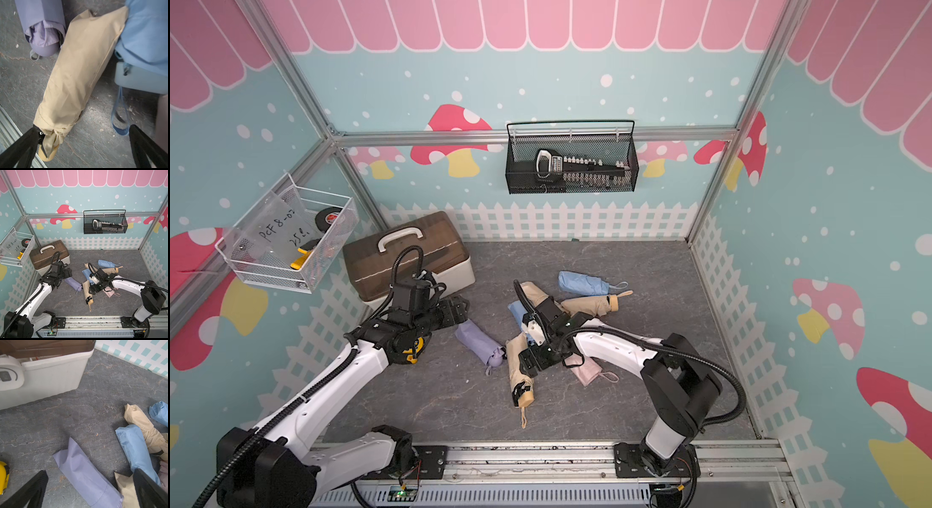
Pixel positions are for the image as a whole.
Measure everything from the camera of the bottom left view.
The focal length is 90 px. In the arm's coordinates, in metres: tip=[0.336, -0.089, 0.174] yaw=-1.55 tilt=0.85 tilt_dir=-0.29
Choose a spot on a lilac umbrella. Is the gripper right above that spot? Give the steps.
Lilac umbrella: pixel (84, 476)
Spot straight below the gripper: (72, 466)
Offset right in the image ≈ 0.026 m
Offset up in the image ≈ -0.019 m
Image right, in the arm's axes = (cos(yaw), sin(yaw)) = (cos(-1.55), sin(-1.55)) = (0.021, -1.000)
Image up, in the arm's axes = (-sin(yaw), cos(yaw)) = (1.000, 0.021)
Move = offset right × image right + offset up × image up = 0.026 × (0.021, -1.000) + (-0.019) × (1.000, 0.021) = (-0.018, -0.026) m
New position = tip + move = (0.336, -0.089) + (-0.018, -0.026) = (0.318, -0.115) m
Length of the move = √((-0.018)² + (-0.026)²) = 0.032 m
Lined up (within 0.02 m)? 0.032 ≥ 0.02, so no
